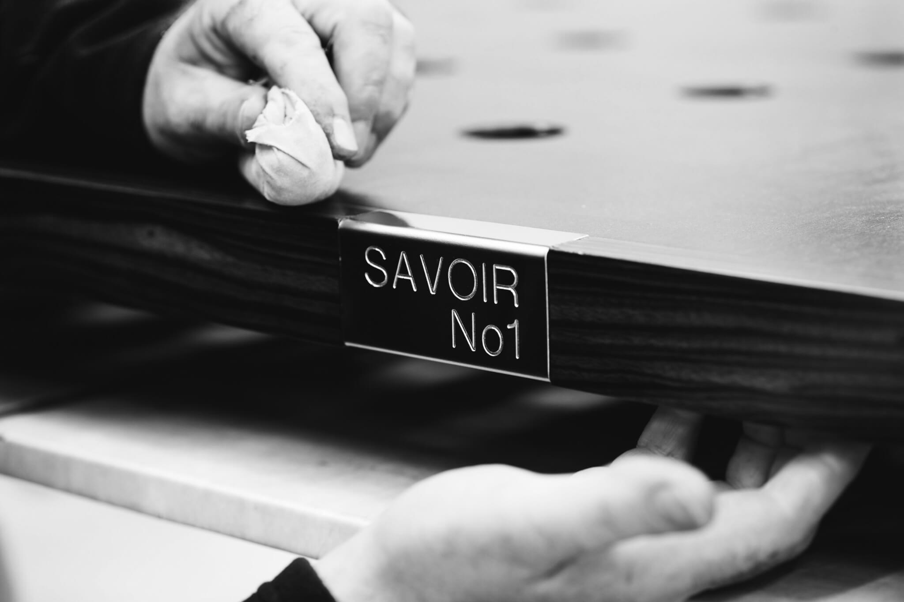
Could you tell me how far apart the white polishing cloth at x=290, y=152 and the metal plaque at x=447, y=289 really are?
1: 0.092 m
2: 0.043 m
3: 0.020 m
1
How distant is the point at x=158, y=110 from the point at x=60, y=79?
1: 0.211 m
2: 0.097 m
2
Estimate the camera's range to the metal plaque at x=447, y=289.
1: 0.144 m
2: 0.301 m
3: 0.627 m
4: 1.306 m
3
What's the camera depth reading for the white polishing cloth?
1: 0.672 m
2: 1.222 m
1
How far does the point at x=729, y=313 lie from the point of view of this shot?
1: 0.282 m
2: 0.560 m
2
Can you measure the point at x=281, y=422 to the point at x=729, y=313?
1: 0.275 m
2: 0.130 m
1
